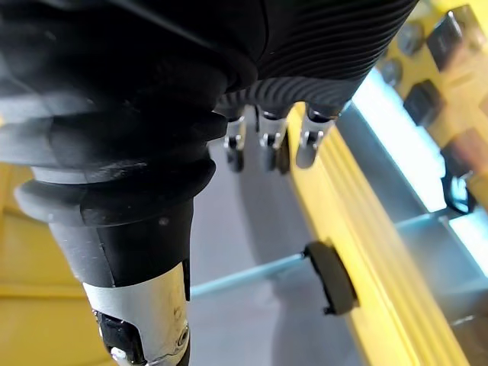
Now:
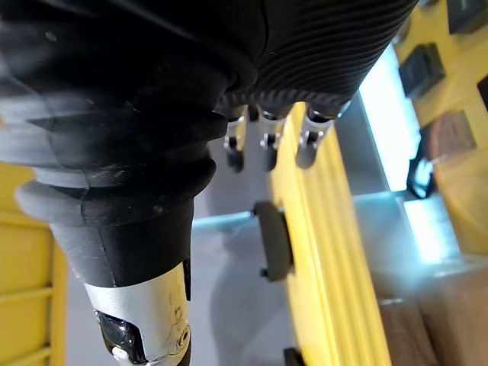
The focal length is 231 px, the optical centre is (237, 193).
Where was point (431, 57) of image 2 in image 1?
[429, 91]
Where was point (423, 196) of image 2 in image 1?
[466, 211]
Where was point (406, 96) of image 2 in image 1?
[417, 125]
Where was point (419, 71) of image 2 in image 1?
[422, 103]
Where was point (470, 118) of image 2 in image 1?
[483, 134]
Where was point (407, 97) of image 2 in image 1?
[419, 126]
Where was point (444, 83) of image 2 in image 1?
[449, 109]
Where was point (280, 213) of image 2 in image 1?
[330, 248]
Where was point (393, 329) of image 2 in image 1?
[470, 347]
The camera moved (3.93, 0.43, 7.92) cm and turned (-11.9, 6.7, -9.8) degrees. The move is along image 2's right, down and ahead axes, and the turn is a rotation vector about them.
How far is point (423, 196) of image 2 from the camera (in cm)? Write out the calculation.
In image 1: (466, 211)
Lens distortion: small
Corrected for the turn = (466, 211) rotated by (11.9, -6.7, 9.8) degrees = (414, 196)
Disparity in x = 414 - 423 = -9 px, too small to triangulate
Estimated depth ~ 76.7 cm
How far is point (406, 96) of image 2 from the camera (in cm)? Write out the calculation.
In image 1: (417, 125)
Lens distortion: small
Corrected for the turn = (417, 125) rotated by (11.9, -6.7, 9.8) degrees = (400, 108)
Disparity in y = 108 - 96 = 12 px
Pixels from centre = 108 - 193 = -85 px
Depth = (focal length * move down - pixels from centre * move ahead) / disparity = (231 * 0.43 - (-85) * 7.92) / 12 = (99.33 - (-673.2)) / 12 = 772.53 / 12 = 64.4 cm
